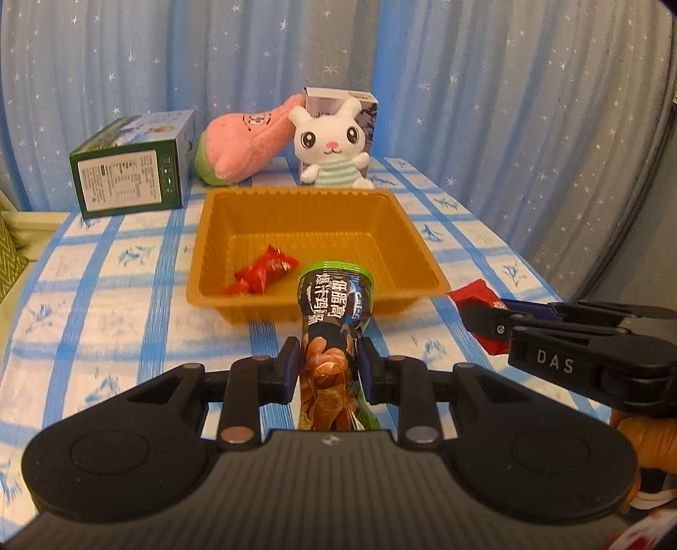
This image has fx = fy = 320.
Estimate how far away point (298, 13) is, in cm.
57.4
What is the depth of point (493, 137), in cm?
74.5
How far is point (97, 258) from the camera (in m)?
0.373
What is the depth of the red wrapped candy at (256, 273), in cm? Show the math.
True size ≈ 3.5 cm
Endpoints: (249, 264), (268, 286)
Apparent size = √((268 − 249)² + (286 − 264)²) = 29 px
Depth = focal length × true size / apparent size = 320 × 3.5 / 29 = 38.6 cm
